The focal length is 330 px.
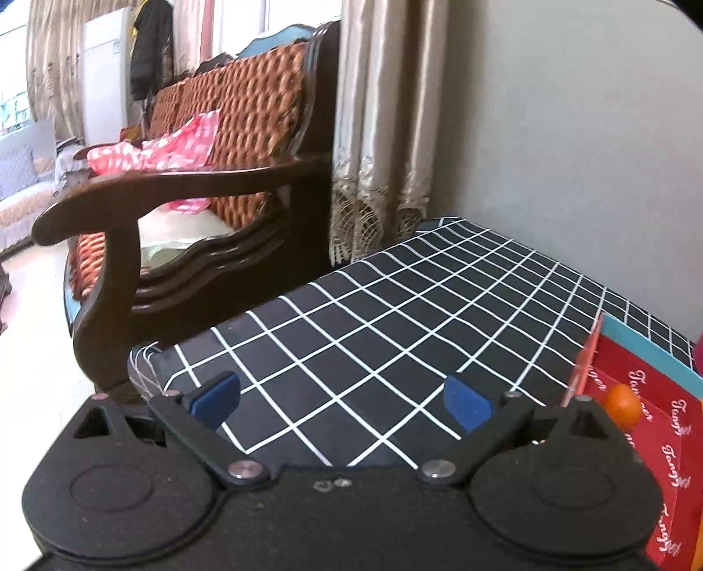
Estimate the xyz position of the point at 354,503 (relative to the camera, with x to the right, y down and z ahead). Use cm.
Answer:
(0.2, 3.7, 5.1)

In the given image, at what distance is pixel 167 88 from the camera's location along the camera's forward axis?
4.110 feet

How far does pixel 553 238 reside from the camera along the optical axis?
465 millimetres

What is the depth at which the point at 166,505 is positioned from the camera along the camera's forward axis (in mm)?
44

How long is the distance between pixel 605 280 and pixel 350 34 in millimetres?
606

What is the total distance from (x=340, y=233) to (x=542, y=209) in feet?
1.238

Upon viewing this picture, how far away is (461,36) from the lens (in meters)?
0.430

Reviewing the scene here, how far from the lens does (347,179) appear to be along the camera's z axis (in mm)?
559

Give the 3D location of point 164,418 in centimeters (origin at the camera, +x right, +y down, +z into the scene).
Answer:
(-4.8, 3.2, 7.4)

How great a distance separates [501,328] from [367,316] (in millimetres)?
138

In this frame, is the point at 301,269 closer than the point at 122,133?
Yes

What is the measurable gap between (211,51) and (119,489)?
6.147ft

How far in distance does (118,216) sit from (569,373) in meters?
0.603

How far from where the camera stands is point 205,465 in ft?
0.198

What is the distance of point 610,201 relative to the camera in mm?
367

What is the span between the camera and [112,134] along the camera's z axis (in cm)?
177.3

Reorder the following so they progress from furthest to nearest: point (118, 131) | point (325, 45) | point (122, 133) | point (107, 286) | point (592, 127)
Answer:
point (118, 131), point (122, 133), point (325, 45), point (107, 286), point (592, 127)

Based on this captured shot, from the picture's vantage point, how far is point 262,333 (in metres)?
0.279

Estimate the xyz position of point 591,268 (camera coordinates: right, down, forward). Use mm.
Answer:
(408, -50, 427)

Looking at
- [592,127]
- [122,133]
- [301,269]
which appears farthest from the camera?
[122,133]

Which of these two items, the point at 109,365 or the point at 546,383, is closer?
the point at 546,383

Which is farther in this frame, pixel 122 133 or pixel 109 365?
pixel 122 133

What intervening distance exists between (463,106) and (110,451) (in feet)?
2.125
